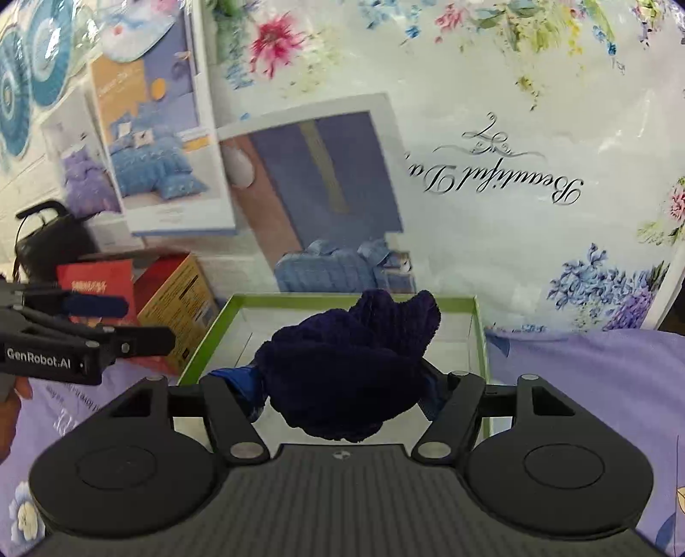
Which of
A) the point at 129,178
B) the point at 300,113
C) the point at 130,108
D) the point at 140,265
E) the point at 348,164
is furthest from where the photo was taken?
the point at 140,265

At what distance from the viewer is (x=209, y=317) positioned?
16.96 inches

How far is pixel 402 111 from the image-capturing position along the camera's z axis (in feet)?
0.74

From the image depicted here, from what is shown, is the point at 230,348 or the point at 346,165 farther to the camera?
the point at 230,348

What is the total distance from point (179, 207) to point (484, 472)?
1.204ft

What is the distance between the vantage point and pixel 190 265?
1.278ft

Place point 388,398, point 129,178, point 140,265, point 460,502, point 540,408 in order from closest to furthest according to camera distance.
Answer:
point 460,502 → point 540,408 → point 388,398 → point 129,178 → point 140,265

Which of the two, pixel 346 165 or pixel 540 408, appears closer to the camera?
pixel 540 408

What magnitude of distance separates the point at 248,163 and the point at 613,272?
0.38 metres

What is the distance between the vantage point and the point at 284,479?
48 mm

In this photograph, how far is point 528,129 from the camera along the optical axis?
0.657 feet

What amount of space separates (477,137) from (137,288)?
1.322 feet

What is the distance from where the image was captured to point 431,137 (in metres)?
0.23

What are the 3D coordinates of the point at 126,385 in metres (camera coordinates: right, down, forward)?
(-0.303, 0.150, 0.358)

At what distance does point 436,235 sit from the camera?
0.29m

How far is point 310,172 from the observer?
0.852 ft

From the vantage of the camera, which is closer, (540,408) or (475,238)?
(540,408)

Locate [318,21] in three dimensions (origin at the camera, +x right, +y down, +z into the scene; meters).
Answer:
(-0.019, -0.205, 0.191)

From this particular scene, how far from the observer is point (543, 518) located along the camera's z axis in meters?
0.03

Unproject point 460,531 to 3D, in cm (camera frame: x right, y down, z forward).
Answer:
(1.8, 3.8, 3.5)

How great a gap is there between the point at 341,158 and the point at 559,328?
28.9cm

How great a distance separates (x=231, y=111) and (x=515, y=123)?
0.25 meters

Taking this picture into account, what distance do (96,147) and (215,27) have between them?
25.7cm
